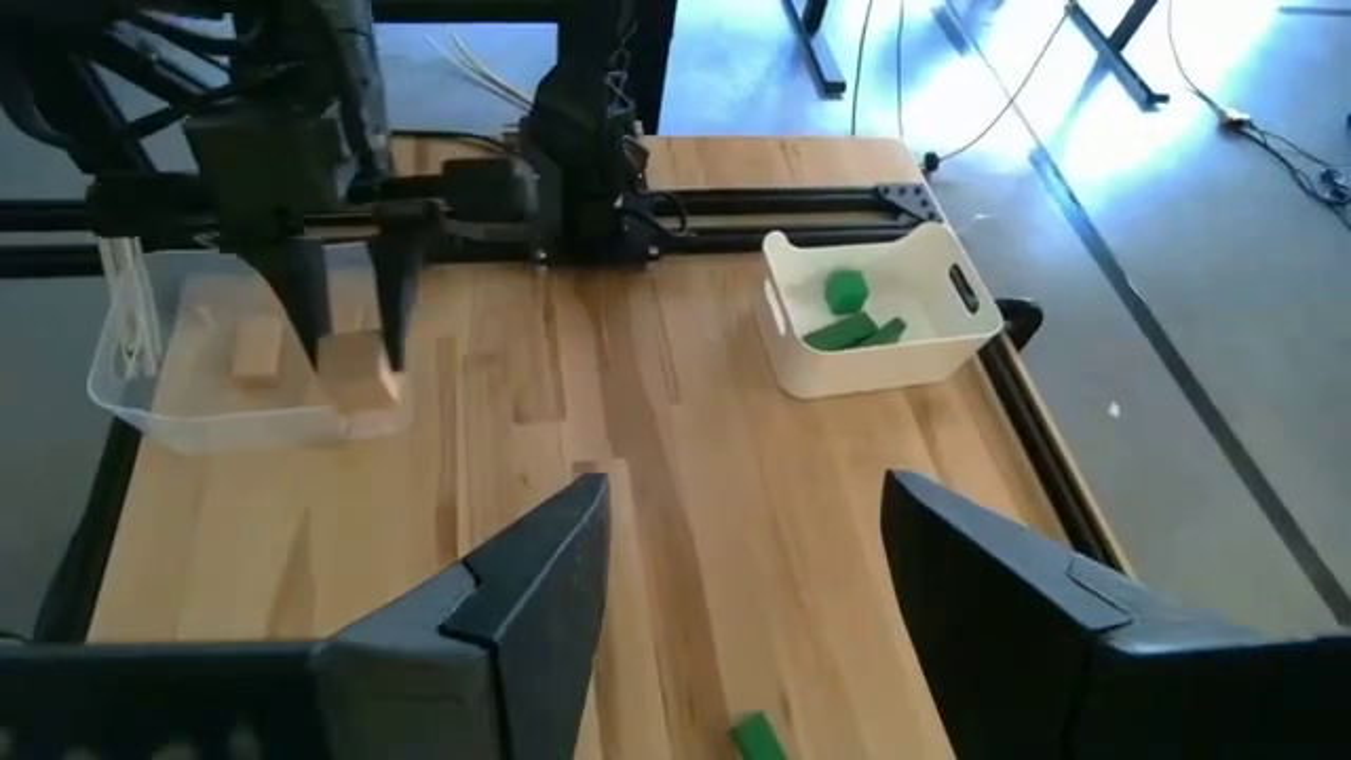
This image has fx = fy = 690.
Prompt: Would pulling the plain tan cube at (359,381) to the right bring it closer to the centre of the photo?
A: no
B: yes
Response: B: yes

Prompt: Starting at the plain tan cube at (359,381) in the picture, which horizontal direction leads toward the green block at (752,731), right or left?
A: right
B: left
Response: A: right

